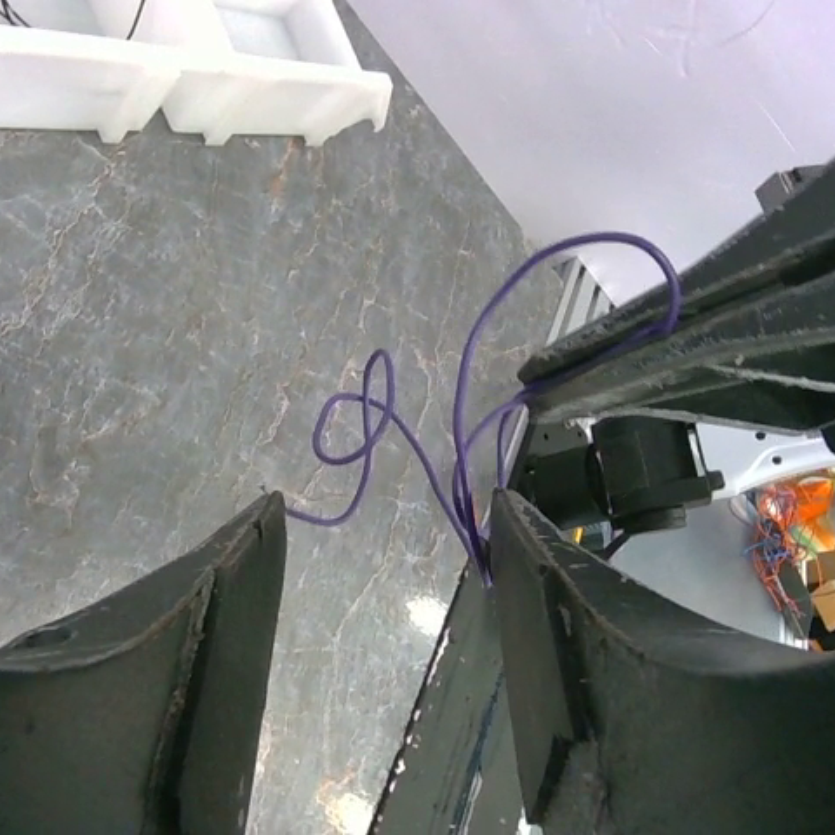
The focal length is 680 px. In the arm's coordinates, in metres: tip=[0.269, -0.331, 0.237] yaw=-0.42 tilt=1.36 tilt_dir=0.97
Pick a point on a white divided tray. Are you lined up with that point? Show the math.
White divided tray: pixel (232, 68)
Spot straight below the gripper: (69, 624)
Error right in the image ≈ 0.007 m
Error up in the image ≈ 0.282 m
Image right, in the arm's axes = (cos(yaw), sin(yaw)) = (cos(-0.42), sin(-0.42)) = (0.913, -0.408)
Image up, in the arm's axes = (-sin(yaw), cos(yaw)) = (0.408, 0.913)
Move = error right * image right + error up * image up = 0.007 * (0.913, -0.408) + 0.282 * (0.408, 0.913) = (0.121, 0.255) m
New position = tip + move = (0.269, -0.331) + (0.121, 0.255) = (0.390, -0.076) m
Length of the move = sqrt(0.121^2 + 0.255^2) = 0.282 m
Lined up (within 0.02 m)? 0.282 >= 0.02, so no
